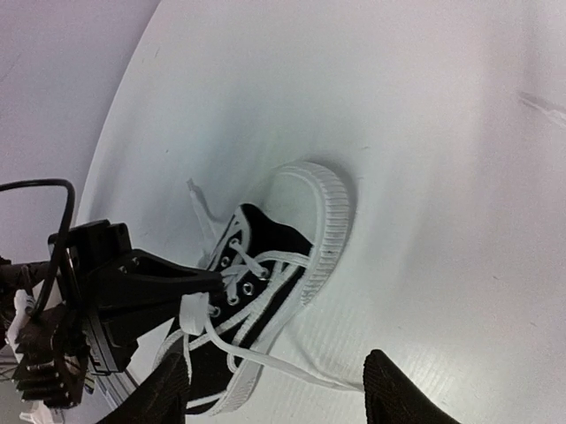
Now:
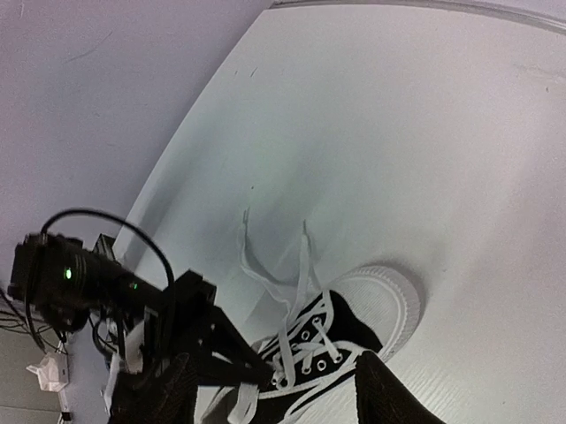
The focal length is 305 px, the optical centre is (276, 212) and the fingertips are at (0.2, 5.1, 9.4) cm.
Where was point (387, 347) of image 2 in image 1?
[318, 244]
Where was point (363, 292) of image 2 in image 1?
[273, 191]
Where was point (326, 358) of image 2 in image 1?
[251, 278]
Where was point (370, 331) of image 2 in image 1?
[292, 230]
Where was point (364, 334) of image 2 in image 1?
[286, 237]
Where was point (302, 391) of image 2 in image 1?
[234, 327]
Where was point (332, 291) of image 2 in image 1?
[243, 205]
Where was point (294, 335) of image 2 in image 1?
[215, 266]
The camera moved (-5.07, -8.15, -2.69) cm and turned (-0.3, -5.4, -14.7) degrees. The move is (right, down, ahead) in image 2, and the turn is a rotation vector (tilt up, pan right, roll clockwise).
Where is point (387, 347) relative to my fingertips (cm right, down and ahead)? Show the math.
Same point in image 1: (318, 244)
Lens distortion: too large to triangulate
Depth by eye ≈ 22.0 cm
Right of the camera ≈ 9.0 cm
Down from the camera ≈ 11.0 cm
Offset = (right, down, depth) − fingertips = (9.0, 11.0, 22.0) − (0.2, 5.1, 9.4) = (8.8, 5.9, 12.6) cm
Between the fingers? no
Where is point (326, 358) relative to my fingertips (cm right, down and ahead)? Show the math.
Same point in image 1: (251, 278)
Lens distortion: too large to triangulate
Depth by eye ≈ 23.2 cm
Right of the camera ≈ 4.2 cm
Down from the camera ≈ 12.1 cm
Offset = (right, down, depth) − fingertips = (4.2, 12.1, 23.2) − (0.2, 5.1, 9.4) = (4.0, 7.0, 13.8) cm
Between the fingers? no
